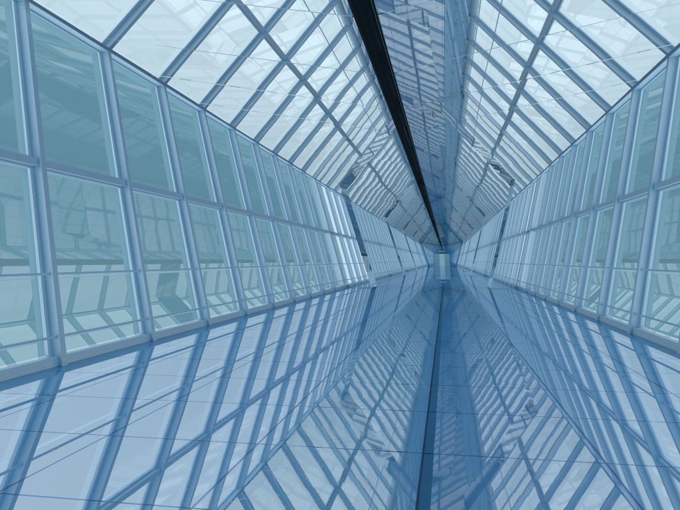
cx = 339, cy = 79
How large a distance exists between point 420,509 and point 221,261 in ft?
93.9

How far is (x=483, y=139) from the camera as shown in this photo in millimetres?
13674

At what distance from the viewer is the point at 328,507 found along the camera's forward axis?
2.58 meters

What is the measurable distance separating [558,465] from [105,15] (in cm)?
702

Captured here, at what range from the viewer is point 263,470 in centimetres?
303

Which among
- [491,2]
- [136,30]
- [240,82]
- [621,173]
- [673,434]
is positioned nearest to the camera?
[673,434]

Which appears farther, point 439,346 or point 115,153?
point 115,153

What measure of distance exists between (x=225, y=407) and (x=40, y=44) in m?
48.9

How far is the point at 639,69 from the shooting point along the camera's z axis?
10.3 m

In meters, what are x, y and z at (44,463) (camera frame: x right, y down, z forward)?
(-1.65, 2.14, 3.13)

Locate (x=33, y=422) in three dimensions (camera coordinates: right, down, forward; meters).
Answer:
(-2.14, 2.39, 3.92)

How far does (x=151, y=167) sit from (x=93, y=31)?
98.6 ft

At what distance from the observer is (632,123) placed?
11.5 metres

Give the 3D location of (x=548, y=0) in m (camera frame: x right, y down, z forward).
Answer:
(2.41, -0.92, 6.48)

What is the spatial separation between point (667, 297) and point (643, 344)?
59.7 feet

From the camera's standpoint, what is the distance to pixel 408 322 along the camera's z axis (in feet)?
33.6

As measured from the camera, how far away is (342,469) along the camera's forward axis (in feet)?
9.96

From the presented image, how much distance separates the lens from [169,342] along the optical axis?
25.3 ft

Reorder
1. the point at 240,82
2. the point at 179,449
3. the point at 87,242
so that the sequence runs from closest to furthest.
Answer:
the point at 179,449 → the point at 240,82 → the point at 87,242

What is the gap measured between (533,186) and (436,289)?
591cm

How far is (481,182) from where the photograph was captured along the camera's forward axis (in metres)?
22.1

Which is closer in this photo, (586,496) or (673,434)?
(586,496)
